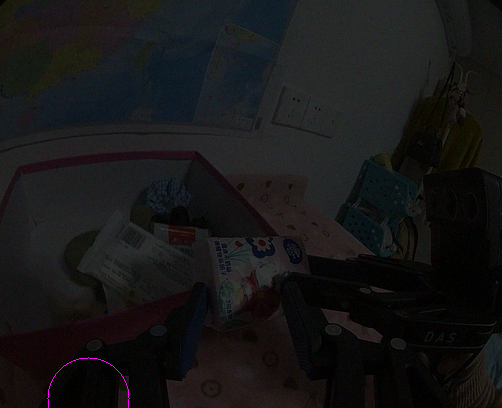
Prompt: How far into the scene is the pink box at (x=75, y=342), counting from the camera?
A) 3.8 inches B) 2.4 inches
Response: A)

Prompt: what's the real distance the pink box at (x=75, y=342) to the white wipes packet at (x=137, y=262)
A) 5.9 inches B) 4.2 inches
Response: B)

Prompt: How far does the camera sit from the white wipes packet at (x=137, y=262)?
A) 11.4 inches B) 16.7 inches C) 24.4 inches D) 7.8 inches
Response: D)

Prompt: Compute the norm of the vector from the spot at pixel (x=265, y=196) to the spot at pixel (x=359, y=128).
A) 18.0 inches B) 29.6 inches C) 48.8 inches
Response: A)

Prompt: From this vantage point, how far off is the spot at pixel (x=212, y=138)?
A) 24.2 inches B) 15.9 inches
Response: B)

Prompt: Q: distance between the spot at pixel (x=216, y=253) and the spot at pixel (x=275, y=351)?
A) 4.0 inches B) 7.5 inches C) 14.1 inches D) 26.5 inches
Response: B)

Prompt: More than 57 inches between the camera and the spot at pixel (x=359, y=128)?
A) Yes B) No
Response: B)

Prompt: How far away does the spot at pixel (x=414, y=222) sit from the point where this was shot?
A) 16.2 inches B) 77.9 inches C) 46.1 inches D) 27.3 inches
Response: C)

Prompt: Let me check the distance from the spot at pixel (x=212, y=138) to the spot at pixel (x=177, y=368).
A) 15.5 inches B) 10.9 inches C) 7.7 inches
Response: A)

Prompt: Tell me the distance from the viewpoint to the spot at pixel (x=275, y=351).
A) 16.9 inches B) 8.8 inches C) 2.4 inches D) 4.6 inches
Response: B)

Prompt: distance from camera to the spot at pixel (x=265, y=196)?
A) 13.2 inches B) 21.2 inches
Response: B)

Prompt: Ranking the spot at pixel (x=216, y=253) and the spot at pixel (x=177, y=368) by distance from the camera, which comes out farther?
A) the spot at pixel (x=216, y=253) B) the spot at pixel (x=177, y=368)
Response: A)

